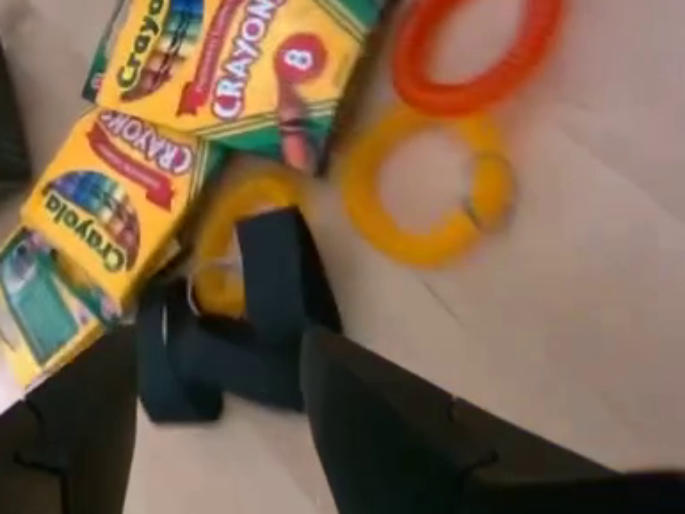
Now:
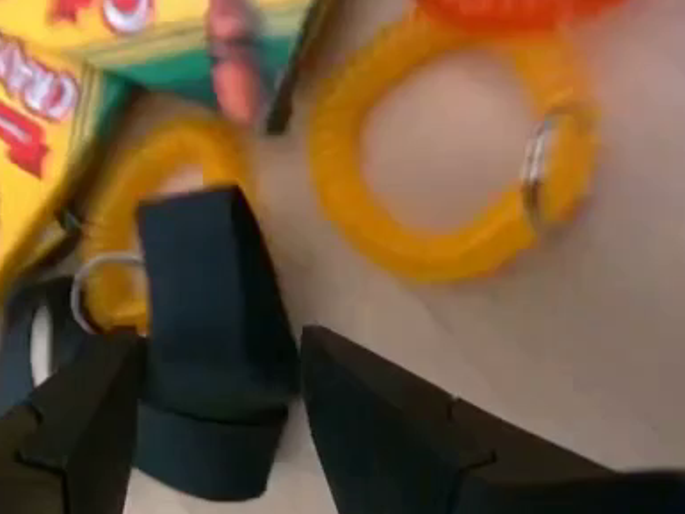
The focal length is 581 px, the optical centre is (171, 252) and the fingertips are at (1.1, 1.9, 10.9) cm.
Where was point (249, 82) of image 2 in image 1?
[304, 146]
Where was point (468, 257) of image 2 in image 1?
[442, 249]
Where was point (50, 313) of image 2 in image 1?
[167, 306]
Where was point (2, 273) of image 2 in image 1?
[143, 273]
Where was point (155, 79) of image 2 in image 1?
[245, 146]
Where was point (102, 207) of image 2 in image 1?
[208, 228]
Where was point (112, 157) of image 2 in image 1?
[214, 197]
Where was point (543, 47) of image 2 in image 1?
[472, 123]
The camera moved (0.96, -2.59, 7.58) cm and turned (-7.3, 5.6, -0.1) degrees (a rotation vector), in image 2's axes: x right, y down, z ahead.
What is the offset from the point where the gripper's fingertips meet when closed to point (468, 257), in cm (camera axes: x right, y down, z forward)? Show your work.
Match in image 1: (442, 249)
Lens distortion: small
With the camera's turn undone = (442, 249) rotated by (7.3, -5.6, 0.1) degrees = (378, 176)
Disparity in x = 378 - 468 = -90 px
Pixels from centre = 378 - 171 = 207 px
Depth = (focal length * move right - pixels from centre * move ahead) / disparity = (581 * 0.96 - 207 * 7.58) / (-90) = (557.76 - 1569.06) / (-90) = -1011.3 / (-90) = 11.2 cm
Right of the camera = (x - centre x) * depth / focal length = (468 - 171) * 11.2 / 581 = 5.7 cm
Down from the camera = (y - centre y) * depth / focal length = (257 - 252) * 11.2 / 581 = 0.1 cm
Offset = (right, down, depth) - fingertips = (5.7, 0.1, 11.2) - (1.1, 1.9, 10.9) = (4.6, -1.8, 0.3) cm
Between the fingers? maybe
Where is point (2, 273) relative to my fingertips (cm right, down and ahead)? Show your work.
Match in image 1: (143, 273)
Lens distortion: small
With the camera's turn undone = (143, 273) rotated by (7.3, -5.6, 0.1) degrees = (85, 199)
Disparity in x = 85 - 2 = 83 px
Pixels from centre = 85 - 171 = -86 px
Depth = (focal length * move right - pixels from centre * move ahead) / disparity = (581 * 0.96 - (-86) * 7.58) / 83 = (557.76 - (-651.88)) / 83 = 1209.64 / 83 = 14.6 cm
Right of the camera = (x - centre x) * depth / focal length = (2 - 171) * 14.6 / 581 = -4.2 cm
Down from the camera = (y - centre y) * depth / focal length = (273 - 252) * 14.6 / 581 = 0.5 cm
Offset = (right, down, depth) - fingertips = (-4.2, 0.5, 14.6) - (1.1, 1.9, 10.9) = (-5.3, -1.4, 3.7) cm
Between the fingers? no
